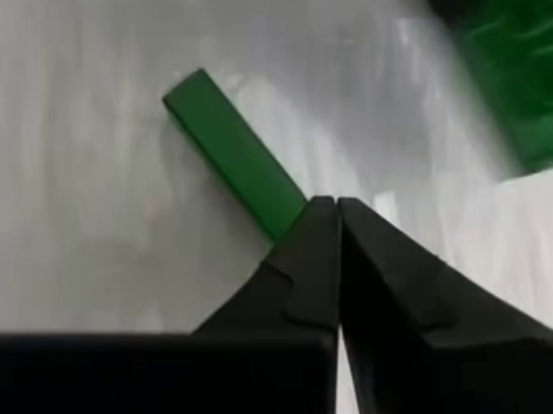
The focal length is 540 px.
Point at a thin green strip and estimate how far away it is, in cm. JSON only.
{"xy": [229, 151], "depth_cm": 15.8}
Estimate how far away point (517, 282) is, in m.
0.173
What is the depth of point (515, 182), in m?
0.178
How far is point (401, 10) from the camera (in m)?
0.184
